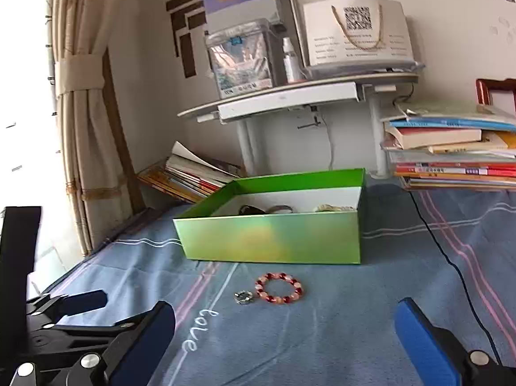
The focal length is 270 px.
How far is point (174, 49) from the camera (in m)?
0.666
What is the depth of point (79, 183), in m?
0.480
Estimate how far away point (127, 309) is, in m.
0.319
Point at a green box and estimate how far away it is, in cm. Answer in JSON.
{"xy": [308, 236], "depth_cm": 33.7}
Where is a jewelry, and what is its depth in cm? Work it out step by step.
Position in the image: (264, 278)
Edge pixels: (255, 288), (302, 288)
Apparent span = 302 − 255 = 47 px
Real span ≈ 5.7 cm
Distance from the camera = focal length × real span / apparent span = 270 × 5.7 / 47 = 32.7 cm
